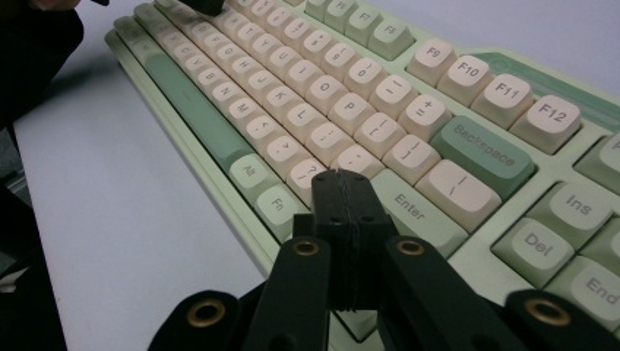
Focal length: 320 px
The camera depth at the dark sleeve at x=32, y=50 is 227 mm.
From where the picture was taken, the spot at x=220, y=253 is about 159 mm away.
Weighing the keyboard at x=307, y=88 against the spot at x=255, y=180 for camera distance, the nearer is the spot at x=255, y=180.
The spot at x=414, y=126 has a depth from the camera of 138 mm.
The z-distance from the camera to the spot at x=148, y=306 is 151 mm.
